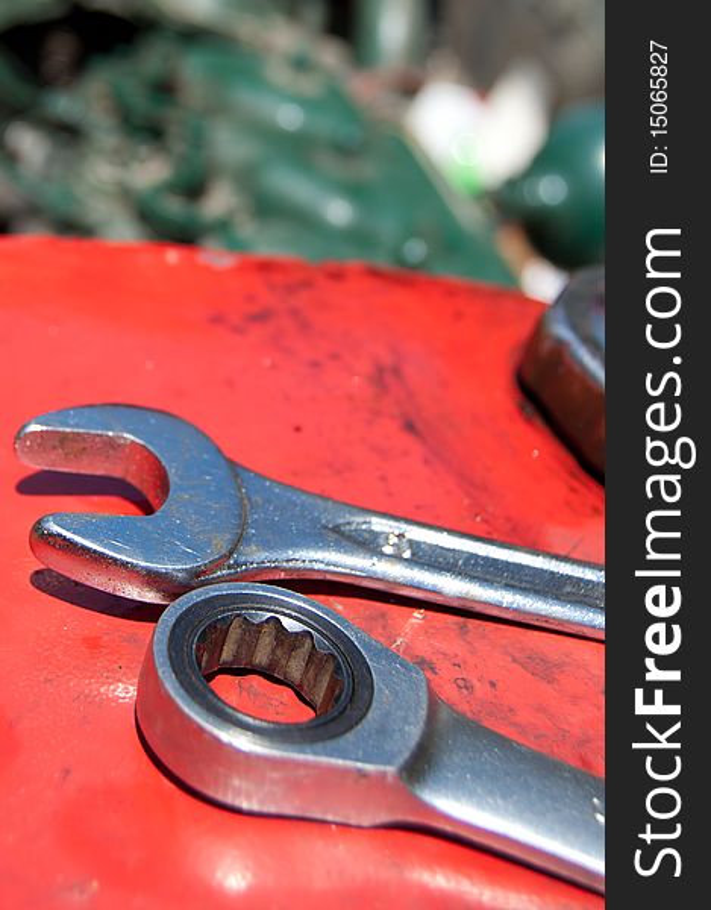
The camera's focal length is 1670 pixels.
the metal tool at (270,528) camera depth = 219mm
